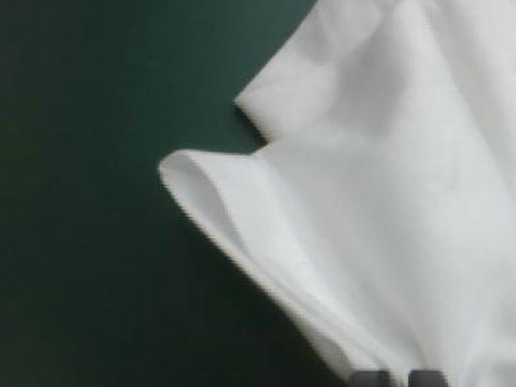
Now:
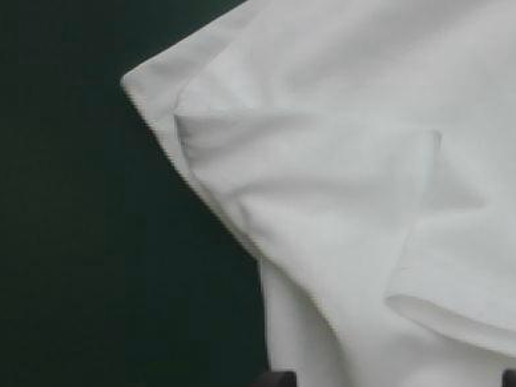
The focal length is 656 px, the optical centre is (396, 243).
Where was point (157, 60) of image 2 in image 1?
out of view
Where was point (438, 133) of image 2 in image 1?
out of view
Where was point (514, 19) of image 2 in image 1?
out of view
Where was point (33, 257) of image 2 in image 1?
[95, 63]
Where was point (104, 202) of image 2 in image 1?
[239, 33]
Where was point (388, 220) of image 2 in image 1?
out of view
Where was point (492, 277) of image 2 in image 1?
out of view
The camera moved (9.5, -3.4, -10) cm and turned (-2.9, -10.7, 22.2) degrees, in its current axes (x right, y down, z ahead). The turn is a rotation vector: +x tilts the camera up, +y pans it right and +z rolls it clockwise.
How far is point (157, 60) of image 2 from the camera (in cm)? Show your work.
Same point in image 1: out of view, so can't triangulate
Depth ≈ 28.6 cm
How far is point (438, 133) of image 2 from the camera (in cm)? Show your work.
Same point in image 1: out of view, so can't triangulate
Depth ≈ 27.4 cm
